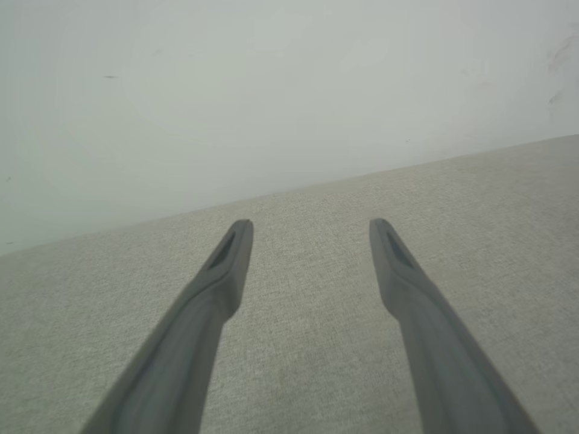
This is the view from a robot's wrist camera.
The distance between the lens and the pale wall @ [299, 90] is 19 inches.
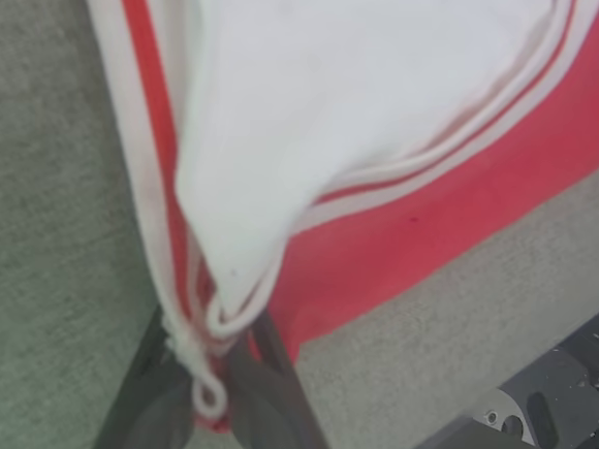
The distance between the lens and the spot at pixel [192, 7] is 4 inches.
